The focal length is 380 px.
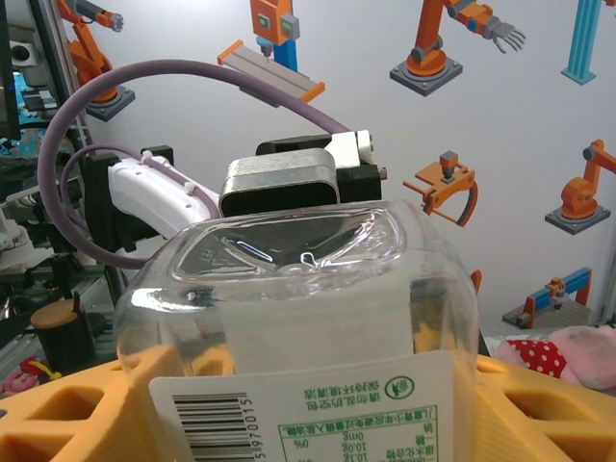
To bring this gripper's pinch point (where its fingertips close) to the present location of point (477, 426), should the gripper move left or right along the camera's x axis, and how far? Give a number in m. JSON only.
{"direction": "right", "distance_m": 0.033}

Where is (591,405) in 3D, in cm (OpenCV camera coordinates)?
(4.9, 3.1, 6.6)

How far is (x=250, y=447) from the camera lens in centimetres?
6.9

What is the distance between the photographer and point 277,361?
0.06 metres

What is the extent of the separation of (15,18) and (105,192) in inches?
16.70

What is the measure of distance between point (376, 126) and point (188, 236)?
0.64 meters

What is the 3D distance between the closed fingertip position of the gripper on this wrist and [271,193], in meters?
0.06

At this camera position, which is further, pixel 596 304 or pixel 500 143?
pixel 596 304

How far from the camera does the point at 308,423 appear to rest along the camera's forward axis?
2.59 inches

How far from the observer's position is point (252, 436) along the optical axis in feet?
0.22

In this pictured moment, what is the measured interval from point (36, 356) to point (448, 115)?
94.0 centimetres

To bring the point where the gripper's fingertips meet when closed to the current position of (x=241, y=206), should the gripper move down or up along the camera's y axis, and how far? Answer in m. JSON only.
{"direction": "up", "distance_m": 0.043}

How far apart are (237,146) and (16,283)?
2.993ft

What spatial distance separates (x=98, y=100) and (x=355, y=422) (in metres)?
0.76

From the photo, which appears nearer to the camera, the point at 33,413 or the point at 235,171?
the point at 33,413

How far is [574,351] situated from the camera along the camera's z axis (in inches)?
23.37

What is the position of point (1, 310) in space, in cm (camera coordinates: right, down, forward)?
(-75.4, 19.7, 92.1)

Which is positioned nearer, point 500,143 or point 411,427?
point 411,427

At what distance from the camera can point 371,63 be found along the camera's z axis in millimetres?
646

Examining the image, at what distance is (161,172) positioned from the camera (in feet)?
1.25

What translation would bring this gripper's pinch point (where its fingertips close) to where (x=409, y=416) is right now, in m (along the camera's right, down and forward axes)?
(0.016, -0.003, -0.030)

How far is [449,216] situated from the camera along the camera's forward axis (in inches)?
29.34

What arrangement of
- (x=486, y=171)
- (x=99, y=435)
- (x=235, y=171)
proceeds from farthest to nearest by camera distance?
(x=486, y=171)
(x=235, y=171)
(x=99, y=435)

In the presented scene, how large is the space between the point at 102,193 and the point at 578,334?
72.1 cm

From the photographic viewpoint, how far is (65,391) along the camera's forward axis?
71mm

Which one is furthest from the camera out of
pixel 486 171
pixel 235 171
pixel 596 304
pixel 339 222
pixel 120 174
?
pixel 596 304

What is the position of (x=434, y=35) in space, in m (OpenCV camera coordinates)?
(0.210, -0.327, 0.630)
